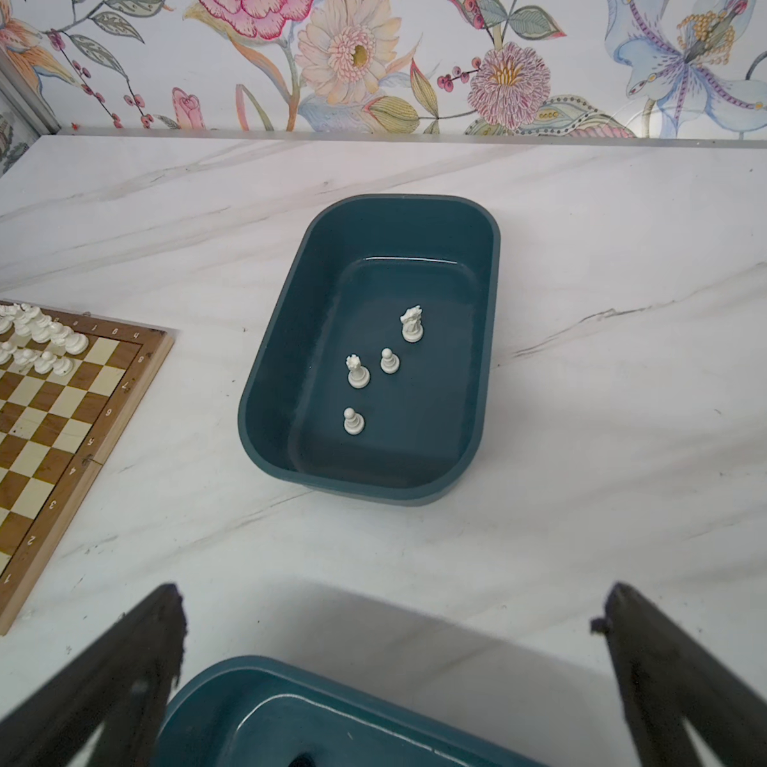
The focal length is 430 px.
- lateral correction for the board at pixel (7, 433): 32.8 centimetres left
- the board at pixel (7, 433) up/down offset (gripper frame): 13.1 centimetres down
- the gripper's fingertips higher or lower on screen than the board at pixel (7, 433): lower
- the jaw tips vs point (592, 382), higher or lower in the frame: lower
